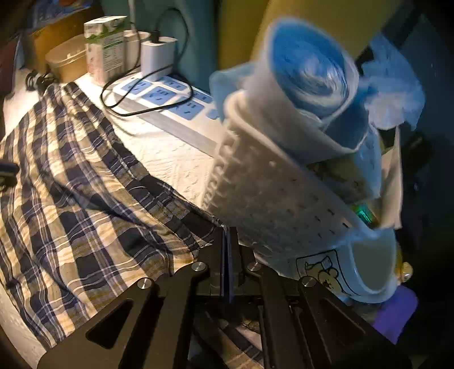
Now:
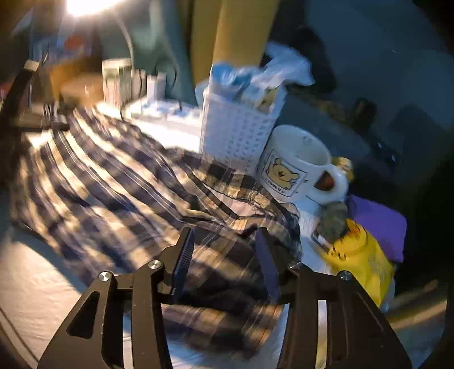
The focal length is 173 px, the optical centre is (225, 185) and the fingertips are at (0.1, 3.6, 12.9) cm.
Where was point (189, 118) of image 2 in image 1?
[200, 119]
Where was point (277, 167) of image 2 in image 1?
[328, 276]
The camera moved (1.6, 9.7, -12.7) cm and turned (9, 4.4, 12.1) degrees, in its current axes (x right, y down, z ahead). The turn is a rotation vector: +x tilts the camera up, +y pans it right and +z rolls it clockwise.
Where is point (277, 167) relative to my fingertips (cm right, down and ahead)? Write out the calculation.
Same point in image 1: (328, 276)
Lens distortion: too large to triangulate
Estimated depth ~ 23.8 cm
Right of the camera ~ 7.5 cm
Down from the camera ~ -2.6 cm
From the fingertips = (right, down, depth) - fingertips = (7.5, -2.6, 23.8) - (0.1, 3.6, 12.9) = (7.4, -6.2, 10.9) cm
Is that point where the fingertips would close? no
